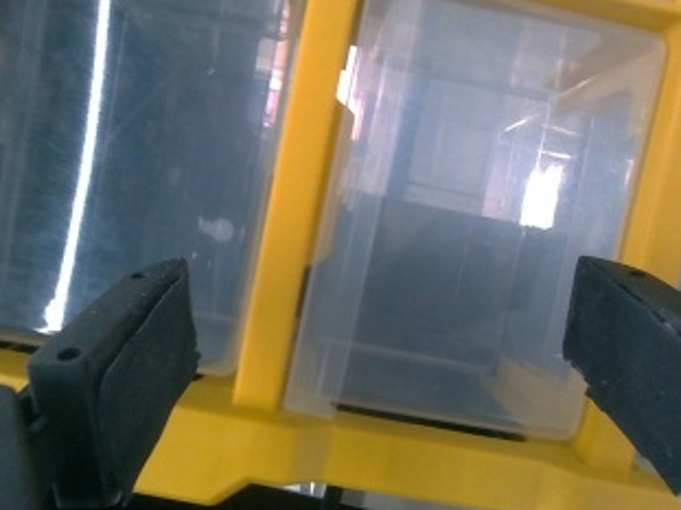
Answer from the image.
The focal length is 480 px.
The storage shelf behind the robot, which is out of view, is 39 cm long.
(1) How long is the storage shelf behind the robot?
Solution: The storage shelf behind the robot is 39 cm long.
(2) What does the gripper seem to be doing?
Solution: Reaching toward a clear plastic bin or panel
(3) How much distance separates the camera from the yellow divider at (292, 211)?
Solution: 11.7 centimetres
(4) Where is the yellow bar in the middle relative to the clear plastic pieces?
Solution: The yellow bar is between the two clear plastic pieces.
(5) Please report the distance between the lens and the point at (347, 296).
Solution: 11.9 centimetres
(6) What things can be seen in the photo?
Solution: Yellow frame, clear plastic panels or bins, black gripper fingers
